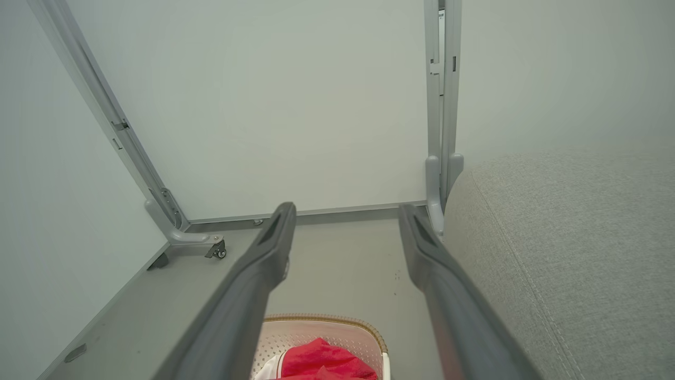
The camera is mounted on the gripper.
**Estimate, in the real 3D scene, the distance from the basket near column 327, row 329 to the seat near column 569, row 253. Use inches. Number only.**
15.6

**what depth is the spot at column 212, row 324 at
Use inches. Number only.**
2.4

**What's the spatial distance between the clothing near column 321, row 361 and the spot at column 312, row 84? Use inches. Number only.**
25.8

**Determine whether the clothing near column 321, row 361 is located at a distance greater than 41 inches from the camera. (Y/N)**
N

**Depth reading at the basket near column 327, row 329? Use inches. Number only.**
19.0

